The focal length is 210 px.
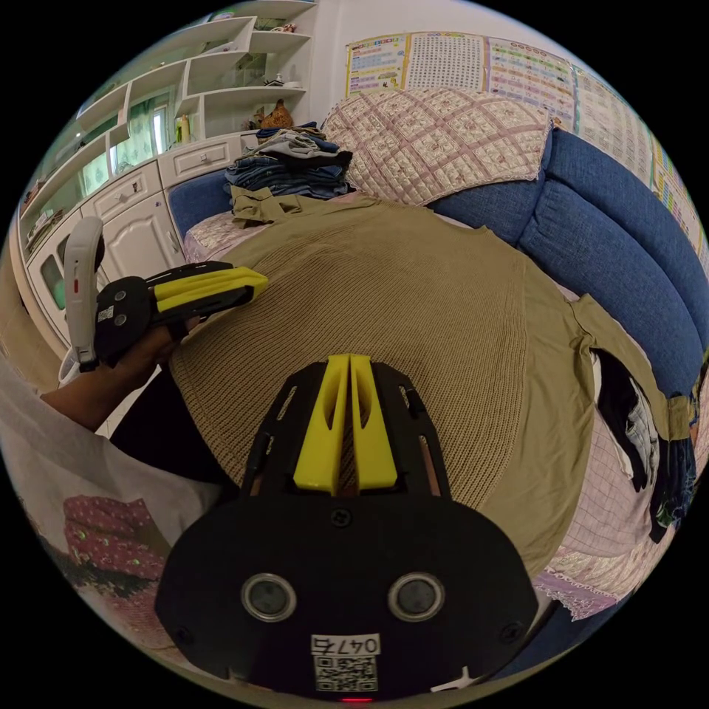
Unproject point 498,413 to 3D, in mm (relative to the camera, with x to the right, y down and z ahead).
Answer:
(252, 91, 315)

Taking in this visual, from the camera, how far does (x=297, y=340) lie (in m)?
0.400

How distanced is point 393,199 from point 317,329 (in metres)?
1.216

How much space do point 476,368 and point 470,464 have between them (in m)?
0.192

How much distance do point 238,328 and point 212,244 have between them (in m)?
0.809

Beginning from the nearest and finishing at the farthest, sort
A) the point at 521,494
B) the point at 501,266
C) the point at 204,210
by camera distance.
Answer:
1. the point at 521,494
2. the point at 501,266
3. the point at 204,210

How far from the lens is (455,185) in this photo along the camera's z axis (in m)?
0.803

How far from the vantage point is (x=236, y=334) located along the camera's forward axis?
0.385 m

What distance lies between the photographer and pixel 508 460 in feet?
0.869

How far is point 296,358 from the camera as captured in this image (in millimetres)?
372

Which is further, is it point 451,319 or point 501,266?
point 501,266

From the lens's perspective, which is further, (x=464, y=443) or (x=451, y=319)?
(x=451, y=319)

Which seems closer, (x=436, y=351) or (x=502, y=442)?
(x=502, y=442)

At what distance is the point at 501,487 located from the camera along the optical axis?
0.249 m

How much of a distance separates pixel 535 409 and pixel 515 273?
2.098 feet

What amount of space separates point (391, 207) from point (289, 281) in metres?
0.922

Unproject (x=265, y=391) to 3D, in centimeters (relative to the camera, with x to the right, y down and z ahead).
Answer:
(-15.1, 4.8, 32.5)

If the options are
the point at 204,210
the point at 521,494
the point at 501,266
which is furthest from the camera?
the point at 204,210

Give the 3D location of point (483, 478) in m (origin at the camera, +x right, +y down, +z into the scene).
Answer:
(0.192, 0.176, 0.253)

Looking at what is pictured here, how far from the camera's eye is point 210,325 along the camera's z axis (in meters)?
0.393

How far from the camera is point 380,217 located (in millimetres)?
894

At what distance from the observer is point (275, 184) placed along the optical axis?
910 millimetres

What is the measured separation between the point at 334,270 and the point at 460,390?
0.453 m
